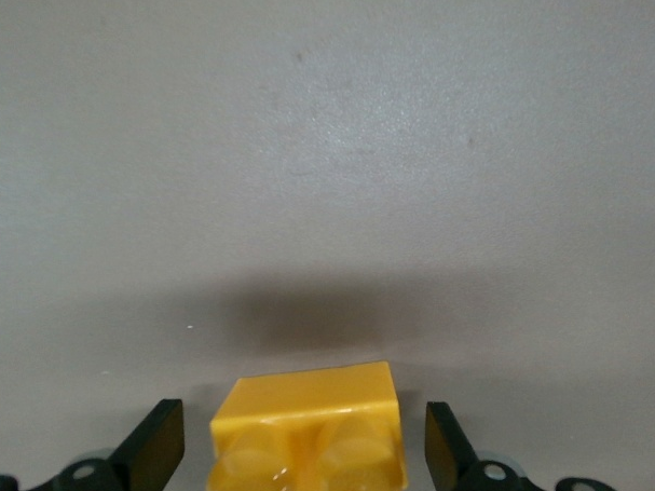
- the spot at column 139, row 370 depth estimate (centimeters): 17
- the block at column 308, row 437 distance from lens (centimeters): 13
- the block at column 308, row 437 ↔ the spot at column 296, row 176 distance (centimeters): 9
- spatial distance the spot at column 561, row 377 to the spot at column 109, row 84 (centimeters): 21
